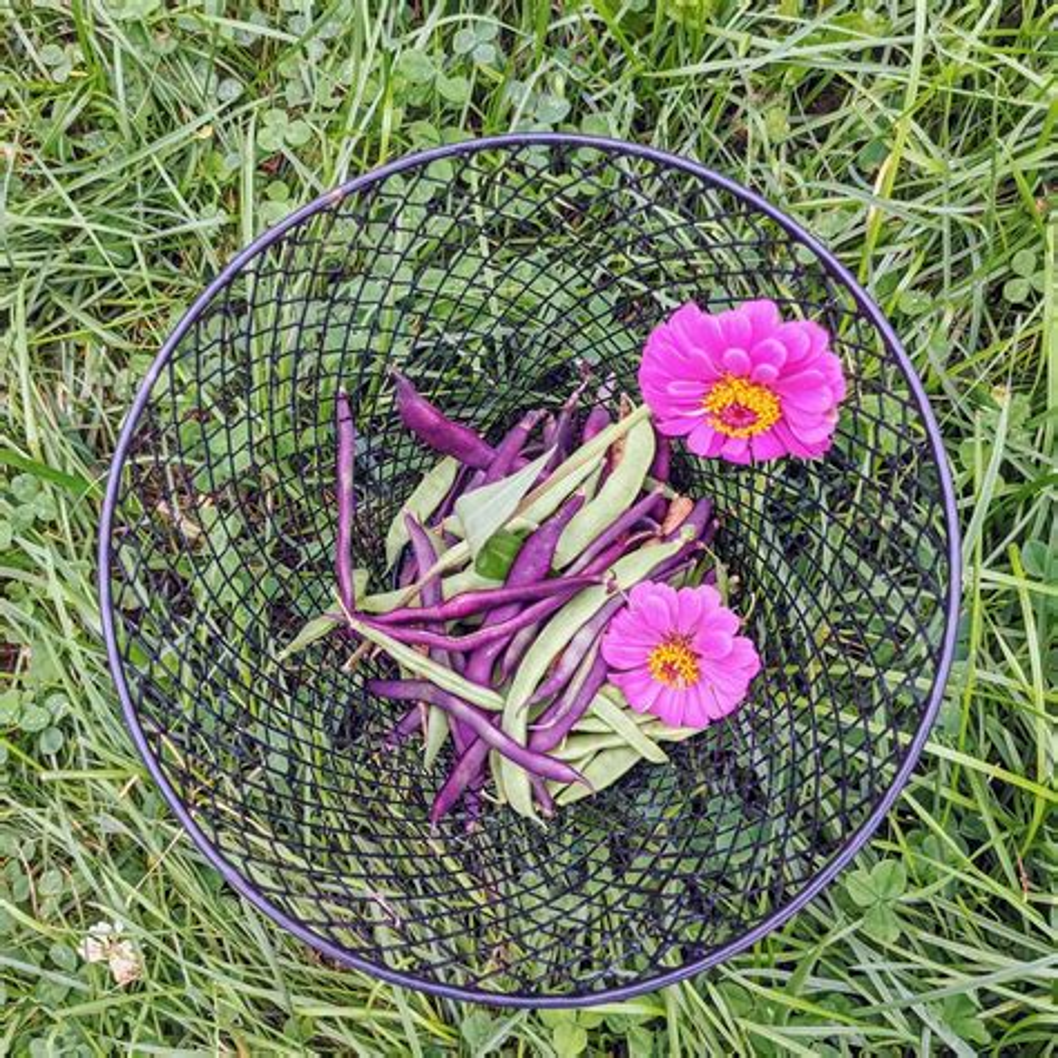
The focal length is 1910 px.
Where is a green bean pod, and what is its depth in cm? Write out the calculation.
Pixel: (554, 648)
Endpoints: (494, 771), (659, 543)
Size in pixels = sqrt((659 - 494)^2 + (771 - 543)^2) = 281 px
Physical size: about 11.1 cm
Distance = focal length * physical size / size in pixels = 1910 * 11.1 / 281 = 75.4 cm
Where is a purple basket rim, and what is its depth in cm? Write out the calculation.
Pixel: (853, 835)
Endpoints: (525, 1003), (552, 132)
Size in pixels = sqrt((552 - 525)^2 + (1003 - 132)^2) = 871 px
Physical size: about 31.0 cm
Distance = focal length * physical size / size in pixels = 1910 * 31.0 / 871 = 68.0 cm
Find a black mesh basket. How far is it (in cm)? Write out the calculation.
Pixel: (489, 356)
Endpoints: (302, 215), (731, 951)
Size in pixels = sqrt((731 - 302)^2 + (951 - 215)^2) = 852 px
Physical size: about 35.1 cm
Distance = focal length * physical size / size in pixels = 1910 * 35.1 / 852 = 78.7 cm
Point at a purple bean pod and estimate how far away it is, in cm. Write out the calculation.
Pixel: (483, 632)
Endpoints: (364, 623), (594, 583)
Size in pixels = sqrt((594 - 364)^2 + (623 - 583)^2) = 233 px
Physical size: about 9.2 cm
Distance = focal length * physical size / size in pixels = 1910 * 9.2 / 233 = 75.4 cm
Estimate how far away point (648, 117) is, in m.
0.813
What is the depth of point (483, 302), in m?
0.792
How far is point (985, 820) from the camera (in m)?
0.752
